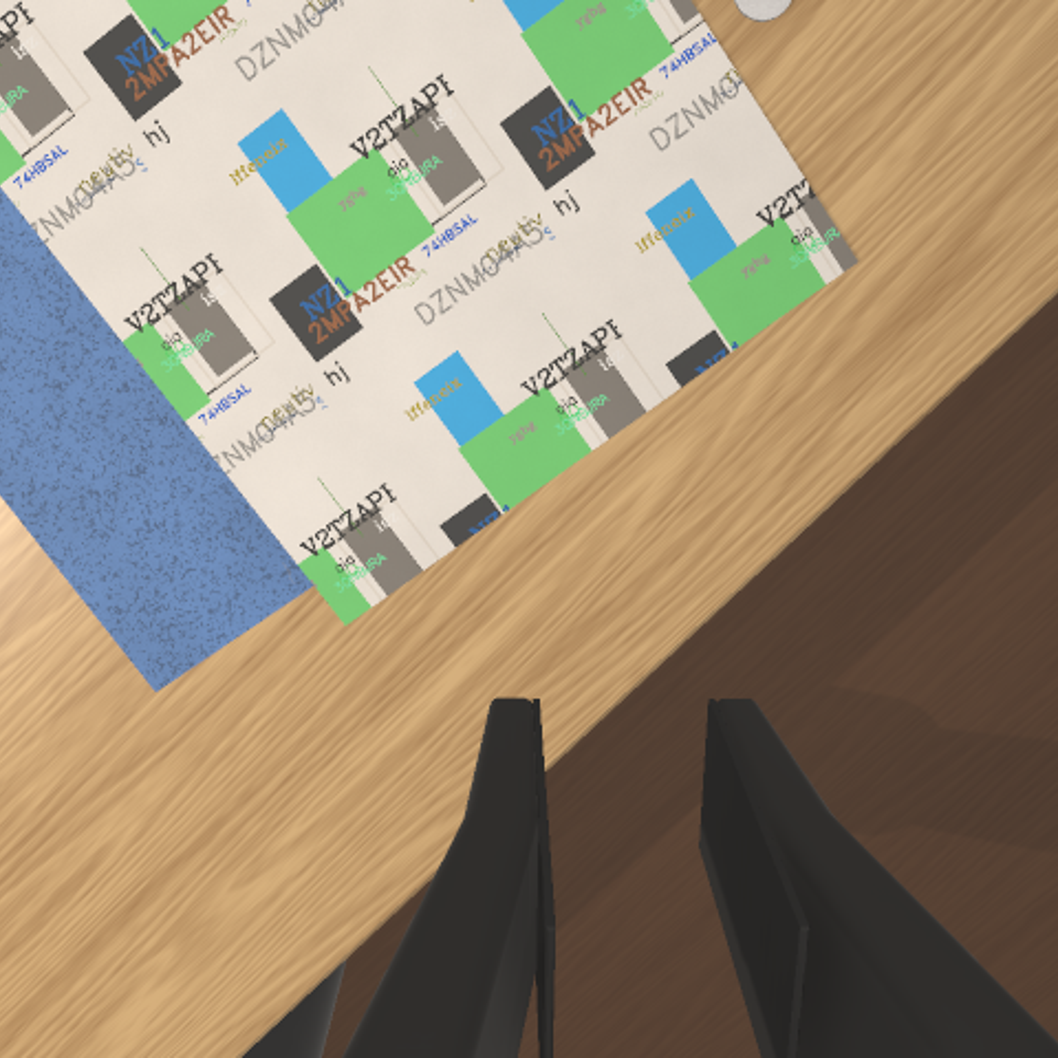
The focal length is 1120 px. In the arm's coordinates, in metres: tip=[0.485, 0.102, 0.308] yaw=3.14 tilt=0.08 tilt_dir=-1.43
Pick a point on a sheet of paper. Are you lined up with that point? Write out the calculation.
Sheet of paper: pixel (386, 232)
Spot straight below the gripper: (550, 442)
Error right in the picture: about -0.053 m
Error up in the picture: about 0.068 m
Picture right, in the arm's axes = (cos(yaw), sin(yaw)) = (cos(3.14), sin(3.14)) = (-1.000, 0.002)
Picture up, in the arm's axes = (-sin(yaw), cos(yaw)) = (-0.002, -1.000)
Move = error right * picture right + error up * picture up = -0.053 * (-1.000, 0.002) + 0.068 * (-0.002, -1.000) = (0.053, -0.068) m
Goal = tip + move = (0.485, 0.102) + (0.053, -0.068) = (0.538, 0.034) m
Distance to move = sqrt(0.053^2 + (-0.068)^2) = 0.086 m
Lined up (within 0.02 m)? 0.086 >= 0.02, so no
